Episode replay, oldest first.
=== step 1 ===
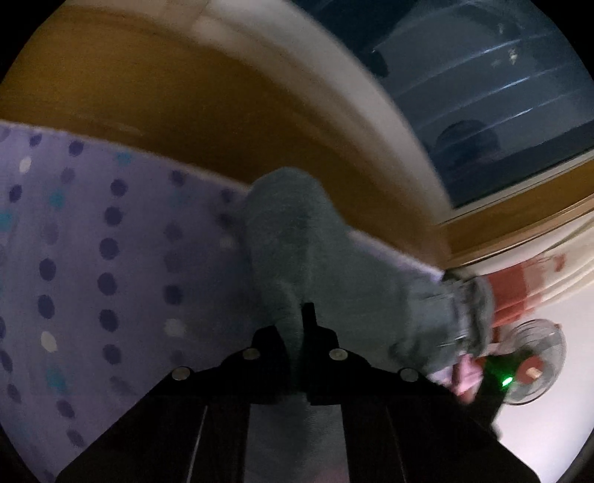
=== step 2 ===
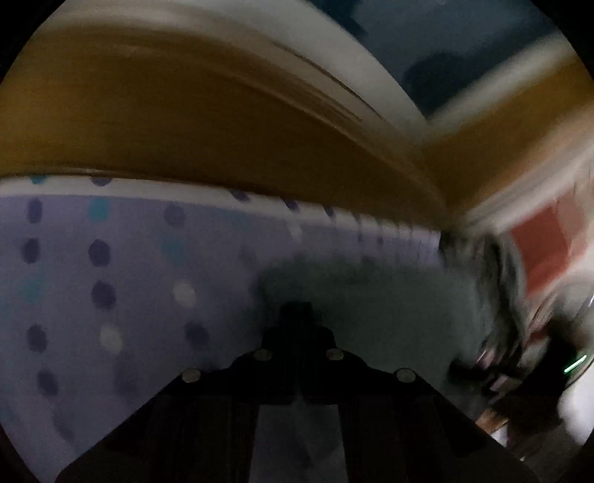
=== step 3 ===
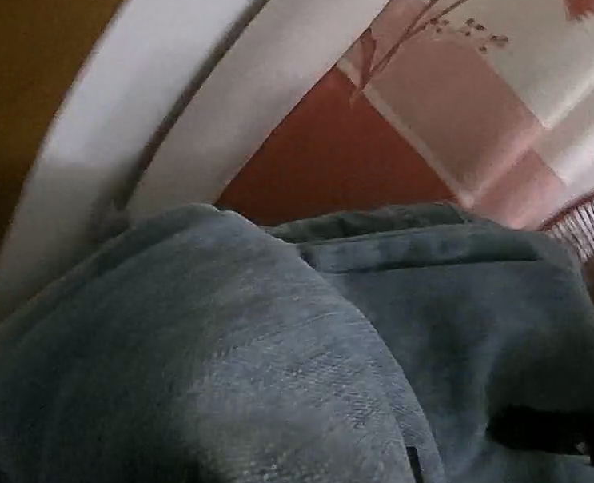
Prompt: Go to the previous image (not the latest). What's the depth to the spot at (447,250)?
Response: 36.8 cm

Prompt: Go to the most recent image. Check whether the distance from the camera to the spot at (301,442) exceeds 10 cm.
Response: Nope

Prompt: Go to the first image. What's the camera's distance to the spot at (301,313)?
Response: 11.4 cm

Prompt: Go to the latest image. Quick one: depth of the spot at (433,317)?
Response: 17.4 cm

